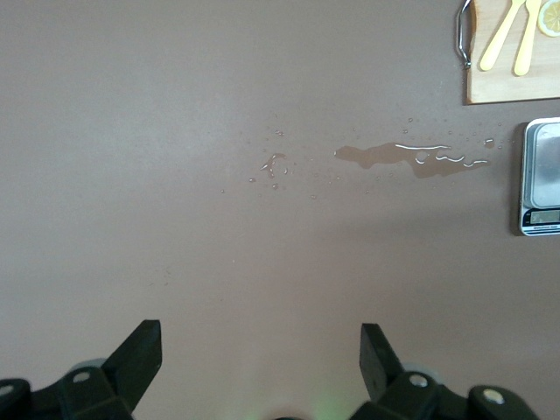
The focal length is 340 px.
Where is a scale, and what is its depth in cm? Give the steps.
Position in the image: (543, 175)
Endpoints: (539, 119), (539, 234)
Span in the image = 234 - 119 = 115 px
Actual span ≈ 20.2 cm
Distance = focal length * actual span / span in the image = 340 * 20.2 / 115 = 59.7 cm
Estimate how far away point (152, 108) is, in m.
0.590
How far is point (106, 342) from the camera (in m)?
0.680
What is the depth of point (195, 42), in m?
0.568
